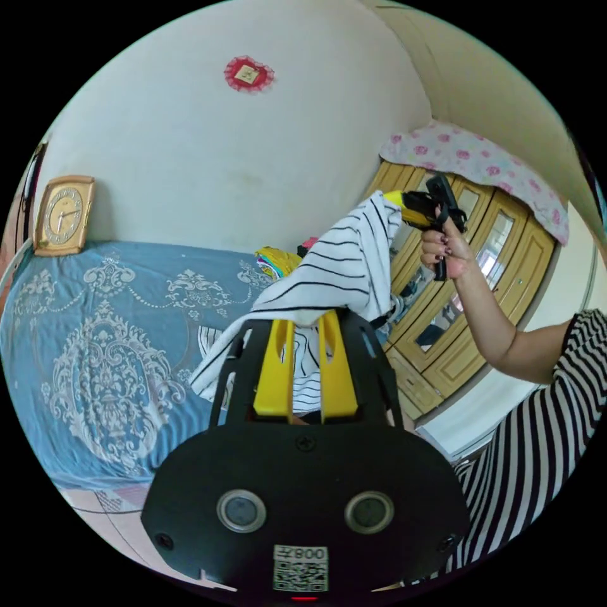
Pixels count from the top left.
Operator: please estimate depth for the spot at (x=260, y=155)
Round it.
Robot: 34 in.
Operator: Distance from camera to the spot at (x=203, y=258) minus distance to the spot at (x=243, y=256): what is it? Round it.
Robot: -12 in.
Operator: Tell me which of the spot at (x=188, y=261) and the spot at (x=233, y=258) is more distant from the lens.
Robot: The spot at (x=233, y=258).
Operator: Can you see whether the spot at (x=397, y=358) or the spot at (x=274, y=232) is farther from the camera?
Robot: The spot at (x=397, y=358).
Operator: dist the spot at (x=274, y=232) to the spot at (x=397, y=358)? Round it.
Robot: 64 in.
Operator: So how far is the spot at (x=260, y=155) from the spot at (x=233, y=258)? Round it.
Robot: 29 in.
